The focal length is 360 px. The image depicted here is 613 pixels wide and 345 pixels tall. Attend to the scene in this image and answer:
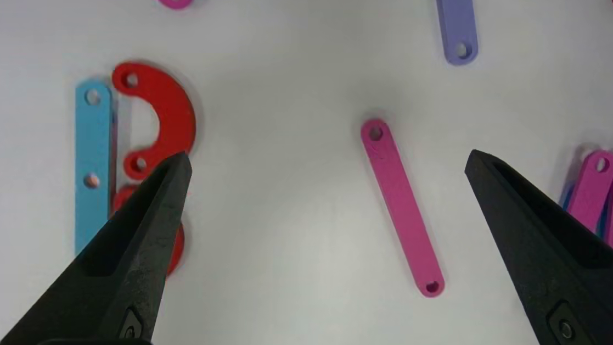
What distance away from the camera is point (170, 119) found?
212 millimetres

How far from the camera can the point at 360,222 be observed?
0.774 feet

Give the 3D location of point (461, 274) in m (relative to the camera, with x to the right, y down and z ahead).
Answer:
(0.108, 0.071, 0.245)

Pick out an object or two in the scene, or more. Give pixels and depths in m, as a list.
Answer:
- blue strip [91, 163]: 0.211 m
- single pink strip [401, 207]: 0.229 m

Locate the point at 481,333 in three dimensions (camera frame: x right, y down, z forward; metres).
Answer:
(0.127, 0.117, 0.254)

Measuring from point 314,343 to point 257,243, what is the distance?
0.283 ft

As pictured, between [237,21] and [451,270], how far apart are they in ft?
0.70

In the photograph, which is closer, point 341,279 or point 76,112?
point 76,112

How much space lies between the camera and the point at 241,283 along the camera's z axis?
24.2 cm

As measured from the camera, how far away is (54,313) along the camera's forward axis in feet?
0.22

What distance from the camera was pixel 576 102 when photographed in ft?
0.74

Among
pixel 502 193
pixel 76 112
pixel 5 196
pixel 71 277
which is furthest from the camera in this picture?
pixel 5 196

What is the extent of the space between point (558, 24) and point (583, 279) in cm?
20.7

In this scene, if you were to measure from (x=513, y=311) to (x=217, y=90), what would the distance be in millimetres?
256

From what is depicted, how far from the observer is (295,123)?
0.731 feet

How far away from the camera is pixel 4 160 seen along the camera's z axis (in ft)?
0.73

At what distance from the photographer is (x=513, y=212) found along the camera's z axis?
3.72 inches
